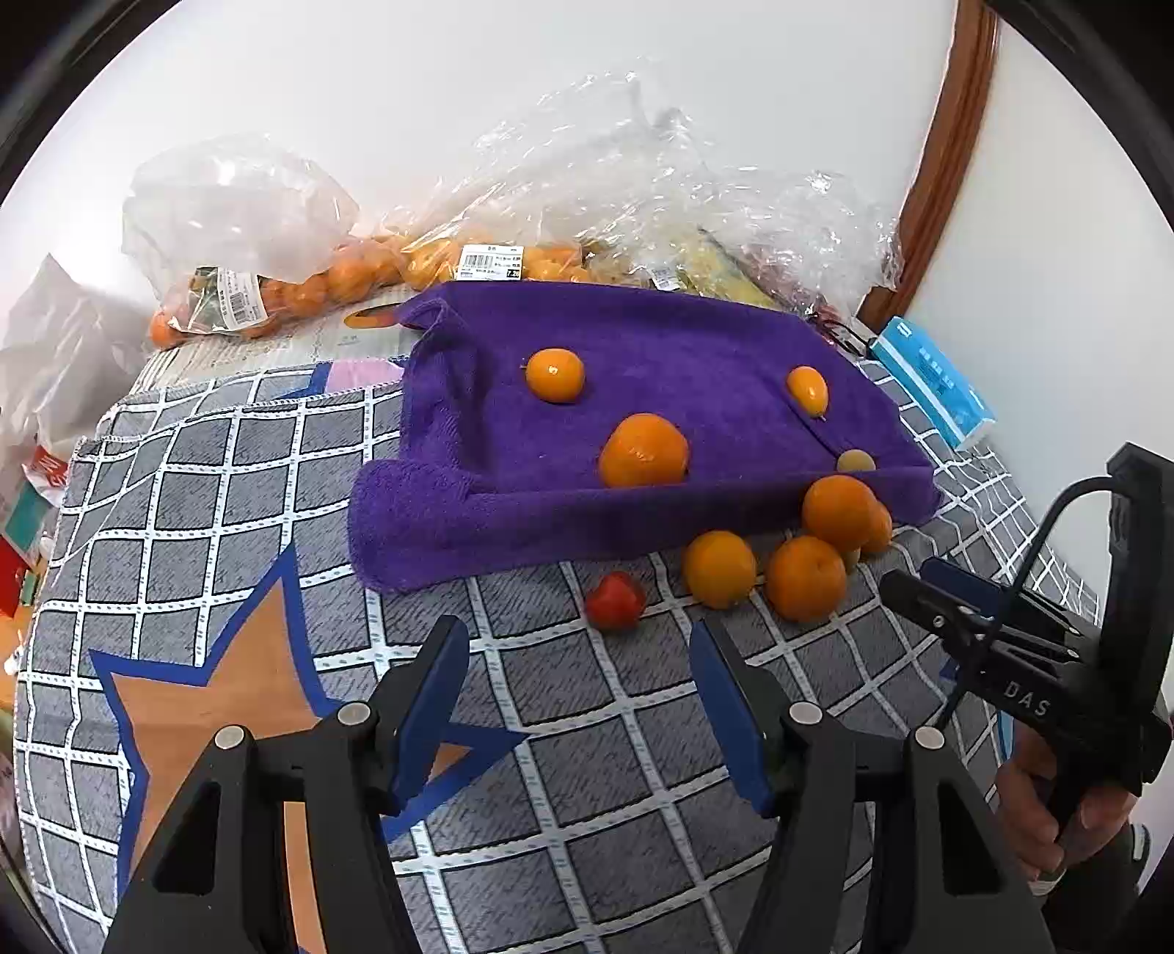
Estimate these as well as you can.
Suppose the red fruit at (613, 604) gets carried past the big orange at (837, 505) to its far side. Would it go left or right across the image?
right
Suppose the big orange at (837, 505) gets carried past the red fruit at (613, 604) to its far side. Would it go left or right across the image?
left
